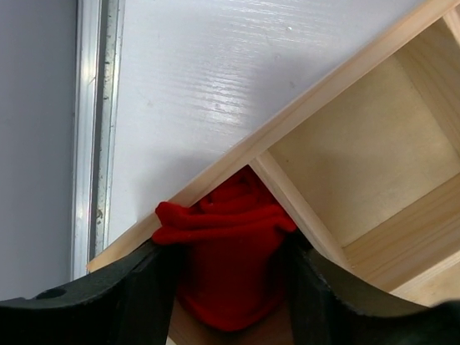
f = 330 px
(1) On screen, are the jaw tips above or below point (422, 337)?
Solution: The jaw tips appear above point (422, 337) in the shot.
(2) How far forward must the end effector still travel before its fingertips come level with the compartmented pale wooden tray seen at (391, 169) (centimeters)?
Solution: 3.1 cm more.
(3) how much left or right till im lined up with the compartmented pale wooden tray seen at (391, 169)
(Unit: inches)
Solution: That's 3.0 in right.
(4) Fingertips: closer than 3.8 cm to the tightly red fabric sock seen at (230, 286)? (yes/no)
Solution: yes
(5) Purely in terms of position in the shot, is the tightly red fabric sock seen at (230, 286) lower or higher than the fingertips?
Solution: In the shot, the tightly red fabric sock seen at (230, 286) appears lower than the fingertips.
